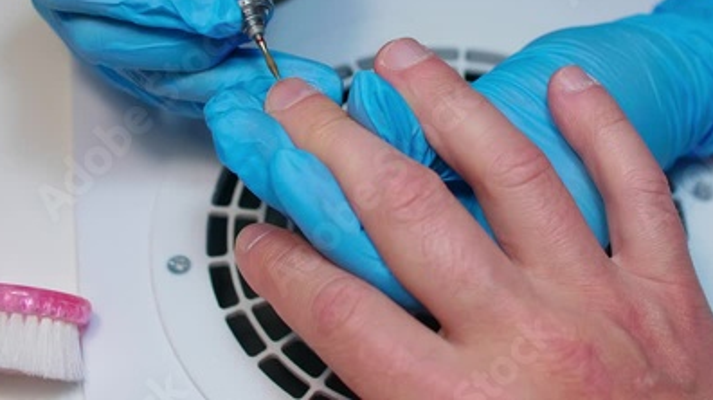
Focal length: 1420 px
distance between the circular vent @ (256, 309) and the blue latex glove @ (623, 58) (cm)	17.5
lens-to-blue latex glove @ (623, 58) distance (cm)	56.5
